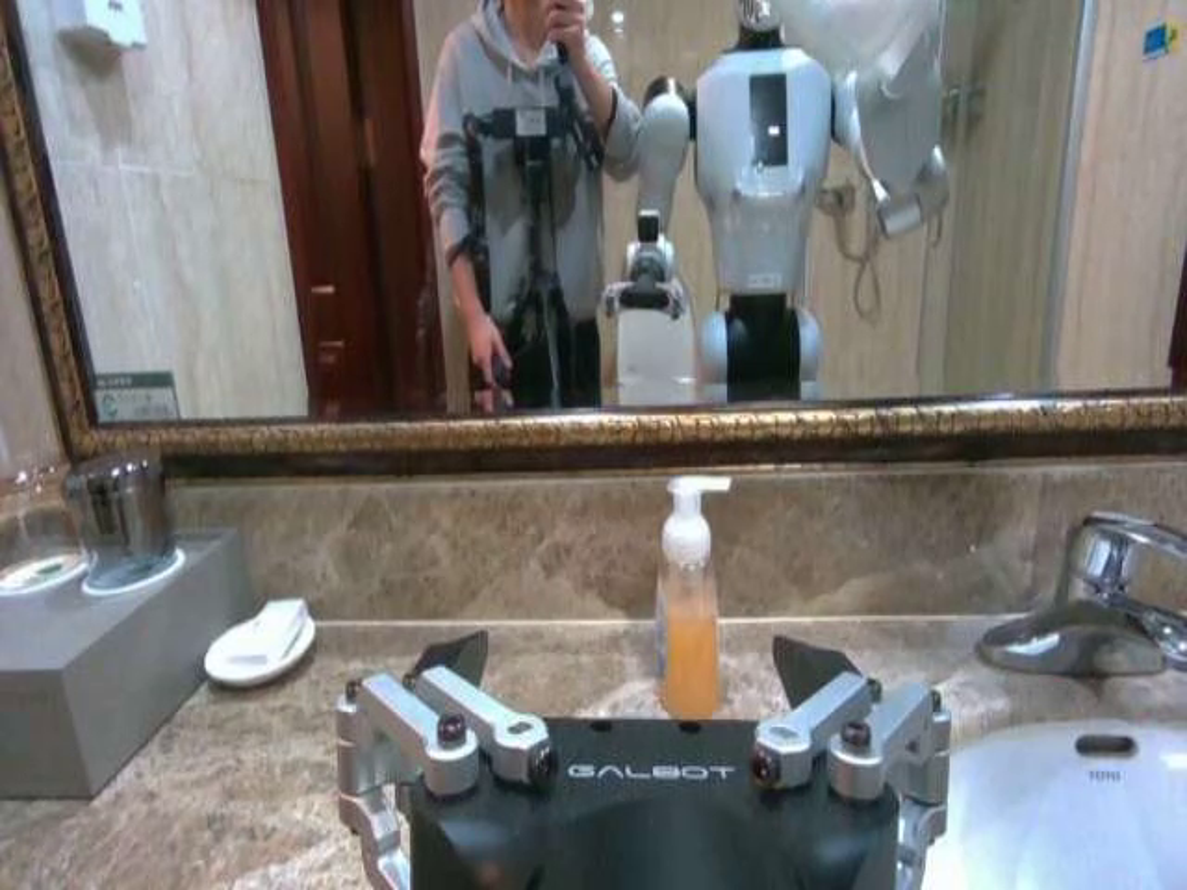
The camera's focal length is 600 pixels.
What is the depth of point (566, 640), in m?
0.504
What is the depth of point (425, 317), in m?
1.595
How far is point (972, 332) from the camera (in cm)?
213.7
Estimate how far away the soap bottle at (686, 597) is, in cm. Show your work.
Actual span: about 4.1 cm
Endpoints: (656, 596), (716, 599)
Span in pixels = sqrt((716 - 656)^2 + (599 - 596)^2) = 60 px
Depth = focal length * actual span / span in pixels = 600 * 4.1 / 60 = 41.0 cm
